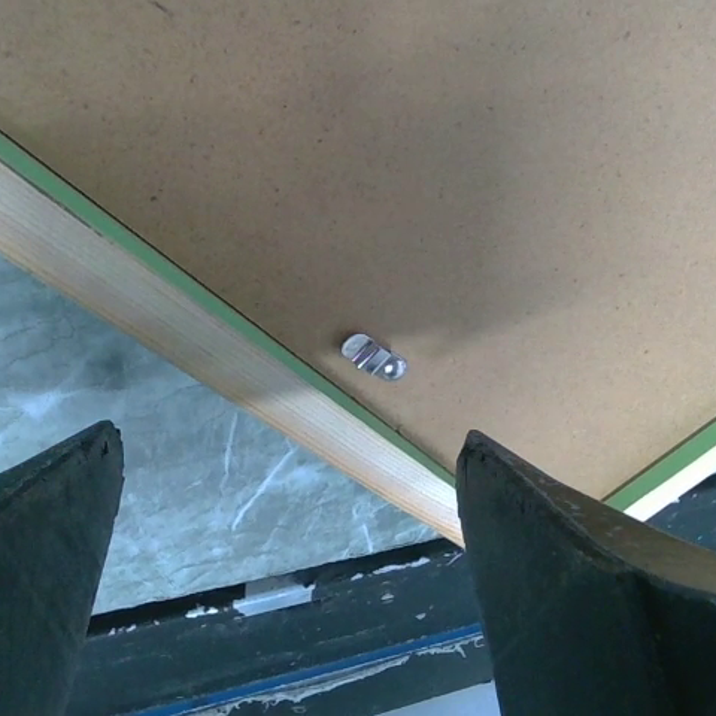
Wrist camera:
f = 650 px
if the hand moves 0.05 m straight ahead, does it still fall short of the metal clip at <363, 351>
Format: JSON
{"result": false}
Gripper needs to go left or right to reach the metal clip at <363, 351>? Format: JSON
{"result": "right"}
